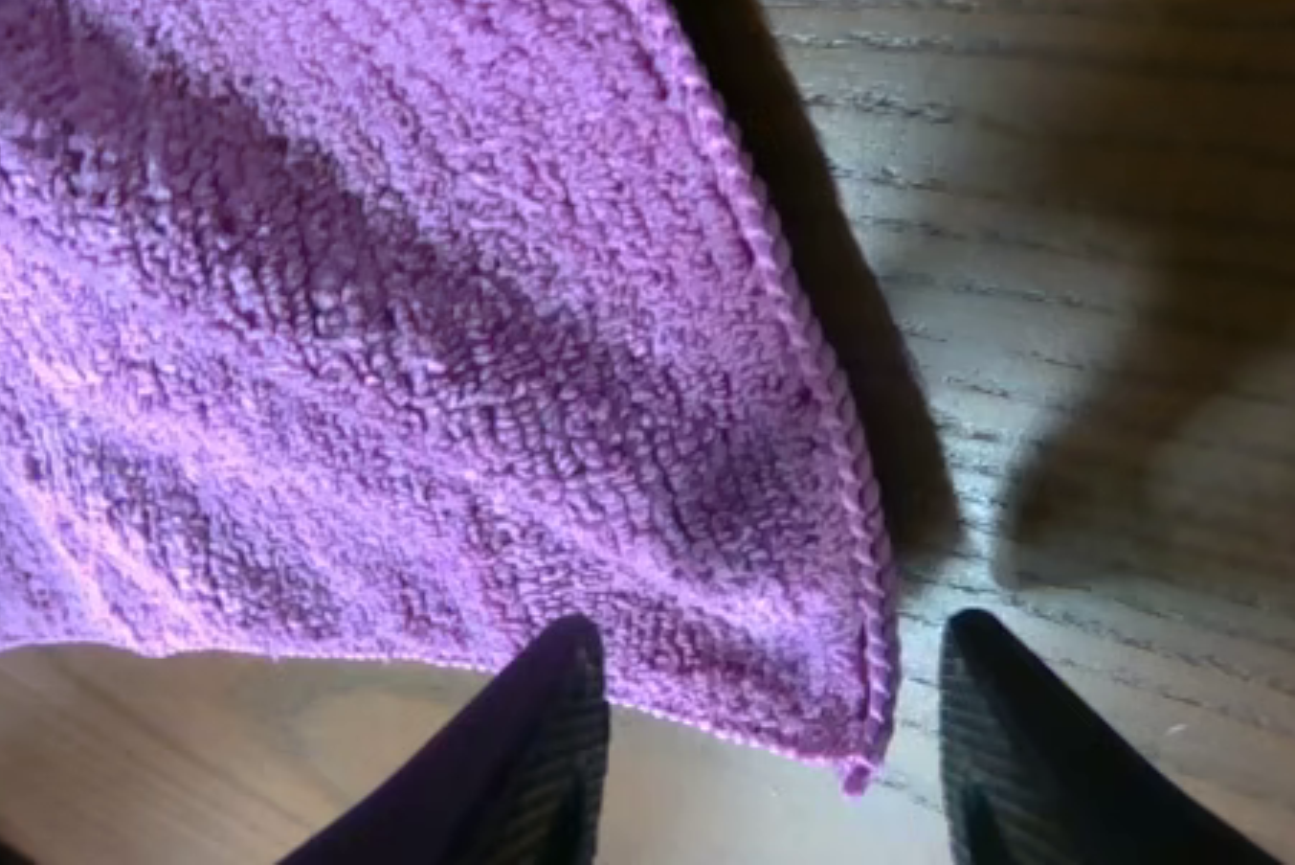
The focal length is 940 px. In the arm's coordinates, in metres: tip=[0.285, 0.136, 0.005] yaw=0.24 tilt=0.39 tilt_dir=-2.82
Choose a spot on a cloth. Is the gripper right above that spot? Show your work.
Cloth: pixel (346, 375)
Going straight down, the gripper lands at: (801, 609)
Gap right in the image: about -0.054 m
Gap up in the image: about 0.022 m
Image right, in the arm's axes = (cos(yaw), sin(yaw)) = (cos(0.24), sin(0.24)) = (0.971, 0.238)
Image up, in the arm's axes = (-sin(yaw), cos(yaw)) = (-0.238, 0.971)
Move = gap right * image right + gap up * image up = -0.054 * (0.971, 0.238) + 0.022 * (-0.238, 0.971) = (-0.058, 0.009) m
Target = tip + move = (0.285, 0.136) + (-0.058, 0.009) = (0.227, 0.145) m
Distance to move = sqrt((-0.058)^2 + 0.009^2) = 0.059 m
Lined up (within 0.02 m)? 0.059 >= 0.02, so no
